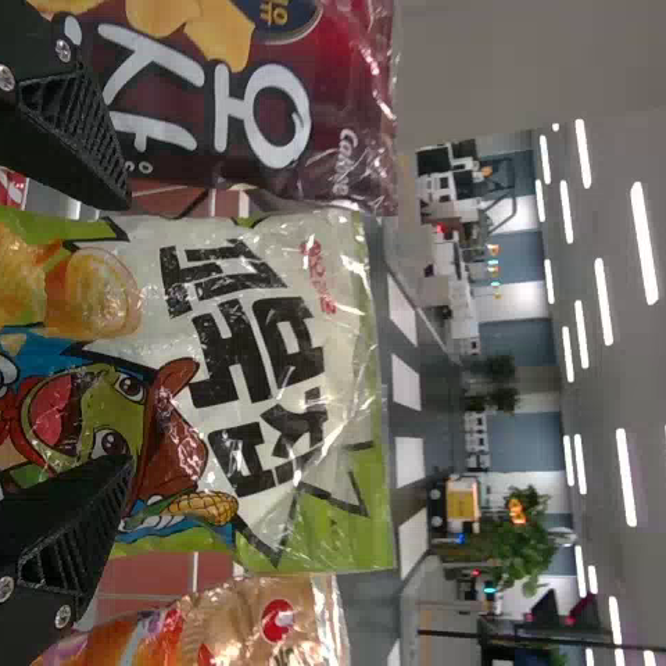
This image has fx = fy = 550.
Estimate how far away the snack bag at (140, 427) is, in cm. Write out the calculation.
Physical span ≈ 13.3 cm
Edges: (134, 551), (151, 217)
Span in pixels = √((151 - 134)² + (551 - 217)²) = 334 px
Depth = focal length · physical span / span in pixels = 550 · 13.3 / 334 = 21.9 cm
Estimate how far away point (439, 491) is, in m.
6.972
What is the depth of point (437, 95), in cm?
207.4
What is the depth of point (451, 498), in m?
6.914
